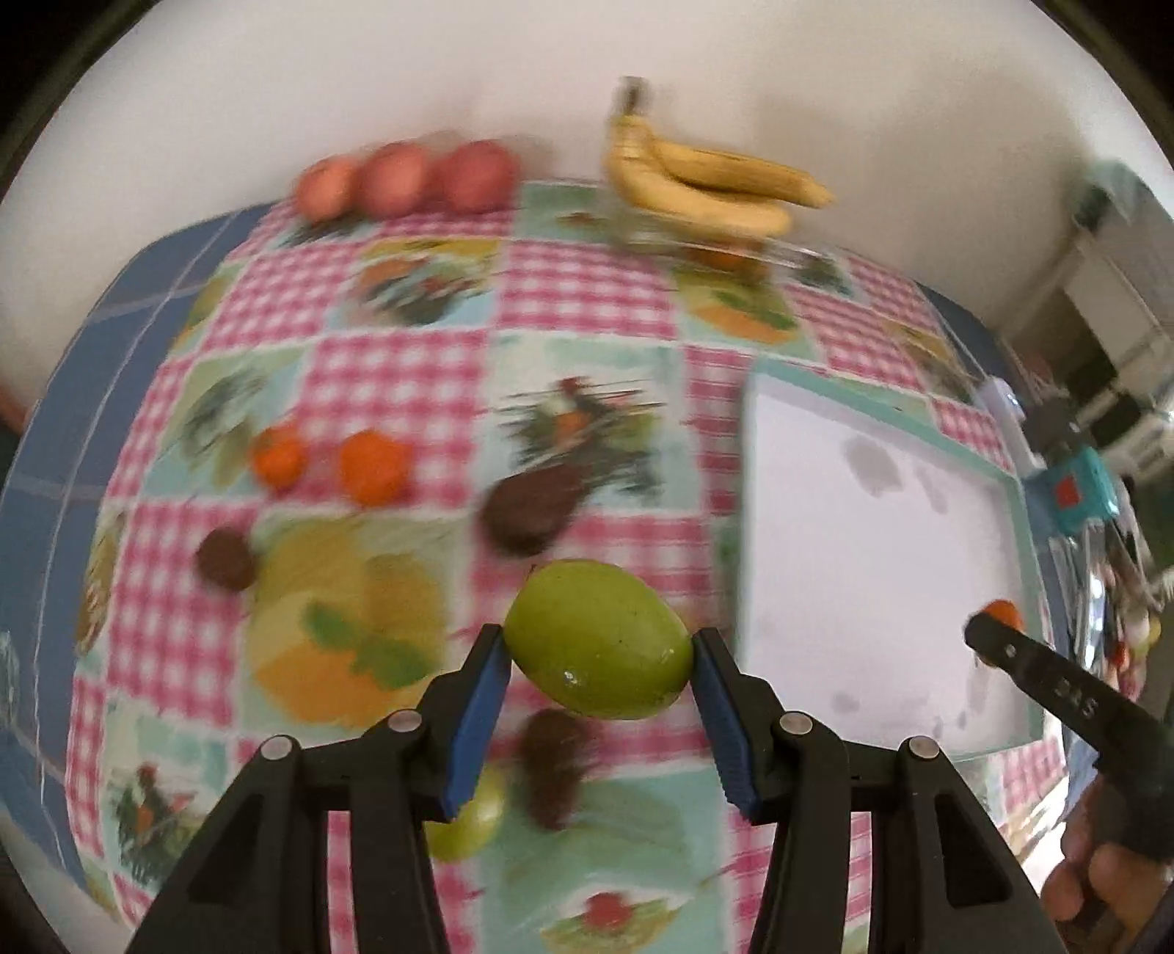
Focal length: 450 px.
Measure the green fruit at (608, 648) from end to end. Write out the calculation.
Physical size ≈ 4.7 cm
Edge pixels: (520, 589), (678, 694)
Size in the image = √((678 - 520)² + (694 - 589)²) = 190 px
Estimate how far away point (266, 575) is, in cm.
18.6
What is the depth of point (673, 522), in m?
0.23
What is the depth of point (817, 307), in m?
0.34
